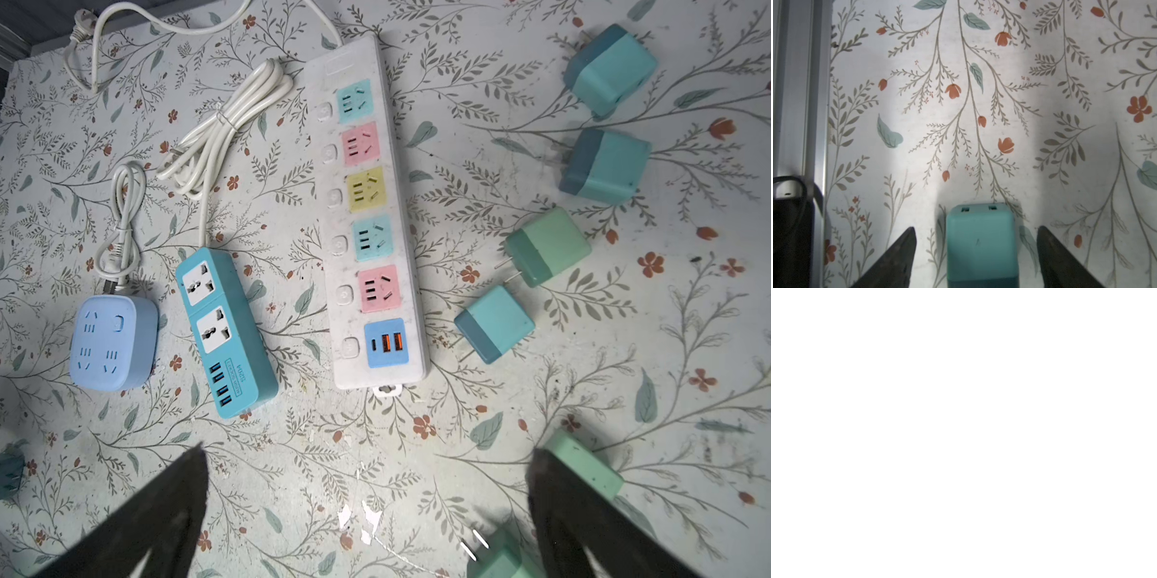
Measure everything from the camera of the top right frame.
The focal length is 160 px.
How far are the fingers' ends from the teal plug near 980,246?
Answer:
About 0.006 m
